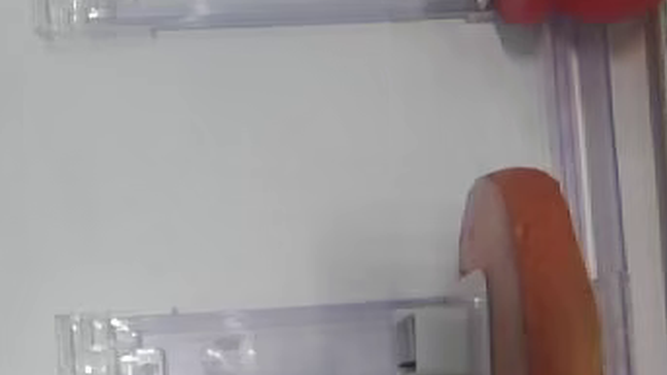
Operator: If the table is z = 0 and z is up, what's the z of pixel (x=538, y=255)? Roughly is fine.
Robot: roughly 94 mm
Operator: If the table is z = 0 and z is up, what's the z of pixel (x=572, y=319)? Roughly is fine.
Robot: roughly 98 mm
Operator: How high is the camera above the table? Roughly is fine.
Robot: roughly 314 mm
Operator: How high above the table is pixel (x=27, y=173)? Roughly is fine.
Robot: roughly 0 mm
